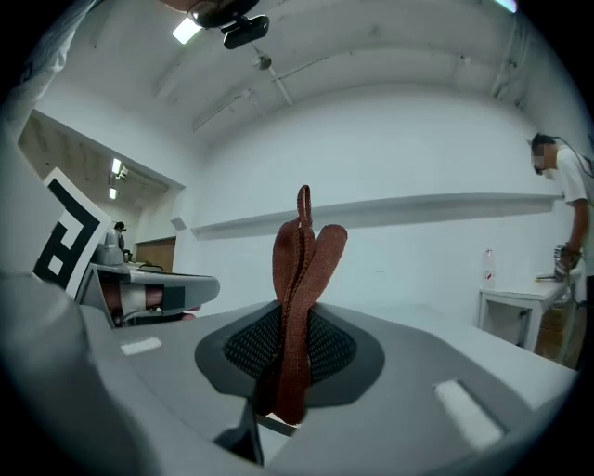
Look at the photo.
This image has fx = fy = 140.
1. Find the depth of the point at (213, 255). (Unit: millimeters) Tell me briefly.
In camera coordinates, the point at (213, 255) has a depth of 1536 millimeters.
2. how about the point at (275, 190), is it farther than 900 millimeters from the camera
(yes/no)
yes
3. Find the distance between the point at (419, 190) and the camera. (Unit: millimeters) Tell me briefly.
From the viewpoint of this photo, the point at (419, 190) is 760 millimeters away.
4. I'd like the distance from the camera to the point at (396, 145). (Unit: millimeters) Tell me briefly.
In camera coordinates, the point at (396, 145) has a depth of 870 millimeters.
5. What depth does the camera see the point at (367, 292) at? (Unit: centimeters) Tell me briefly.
Looking through the camera, the point at (367, 292) is about 89.0 centimeters away.
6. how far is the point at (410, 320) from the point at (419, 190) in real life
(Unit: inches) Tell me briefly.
The point at (419, 190) and the point at (410, 320) sit about 35.6 inches from each other.
